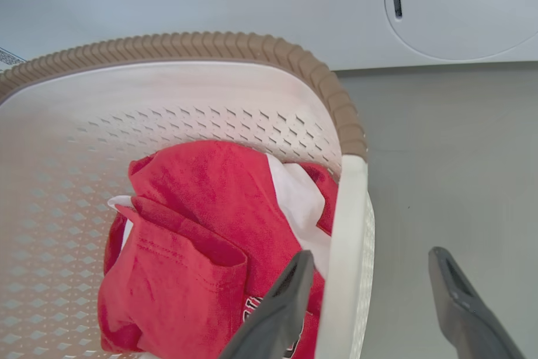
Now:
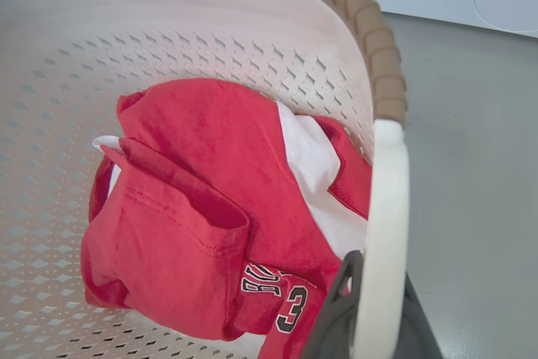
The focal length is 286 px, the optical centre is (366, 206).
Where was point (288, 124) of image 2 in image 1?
[277, 172]
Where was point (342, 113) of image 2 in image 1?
[323, 157]
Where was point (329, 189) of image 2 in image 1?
[317, 224]
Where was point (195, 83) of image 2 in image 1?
[196, 145]
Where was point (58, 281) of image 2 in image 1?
[77, 332]
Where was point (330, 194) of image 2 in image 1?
[319, 228]
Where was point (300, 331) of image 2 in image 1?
[304, 357]
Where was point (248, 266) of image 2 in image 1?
[248, 299]
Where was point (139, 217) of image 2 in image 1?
[151, 264]
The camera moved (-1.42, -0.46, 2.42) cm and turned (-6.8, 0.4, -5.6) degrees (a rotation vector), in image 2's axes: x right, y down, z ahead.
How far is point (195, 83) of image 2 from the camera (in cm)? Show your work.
Same point in image 1: (196, 145)
Lens distortion: small
Corrected for the turn = (196, 145) rotated by (6.8, -0.4, 5.6) degrees = (196, 91)
Shift in y = 91 - 83 = 8 px, too small to triangulate
Depth ~ 16.9 cm
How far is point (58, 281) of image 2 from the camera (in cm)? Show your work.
Same point in image 1: (77, 332)
Lens distortion: too large to triangulate
Depth ~ 19.5 cm
